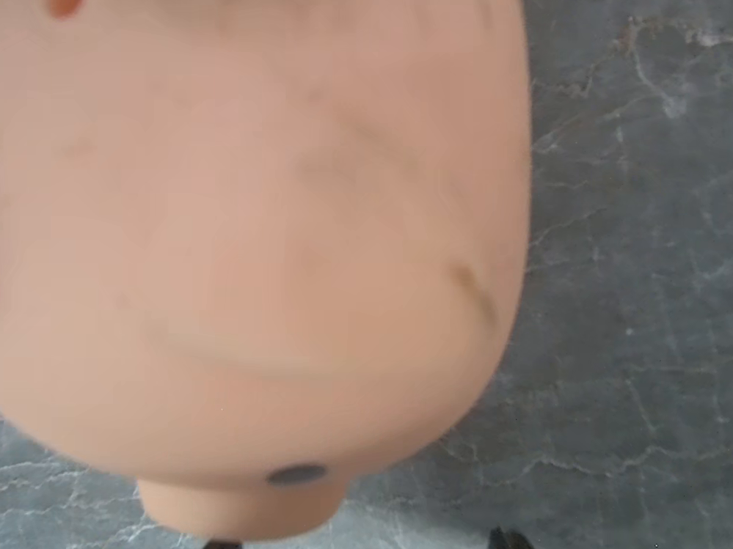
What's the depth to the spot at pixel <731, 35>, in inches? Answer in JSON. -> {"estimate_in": 5}
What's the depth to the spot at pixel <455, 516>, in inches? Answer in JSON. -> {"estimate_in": 5}
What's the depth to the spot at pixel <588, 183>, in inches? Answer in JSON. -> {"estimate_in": 5}
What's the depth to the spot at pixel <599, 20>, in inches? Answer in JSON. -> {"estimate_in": 5}
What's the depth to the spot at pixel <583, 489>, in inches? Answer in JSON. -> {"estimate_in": 5}
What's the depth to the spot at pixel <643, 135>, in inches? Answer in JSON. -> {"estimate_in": 5}
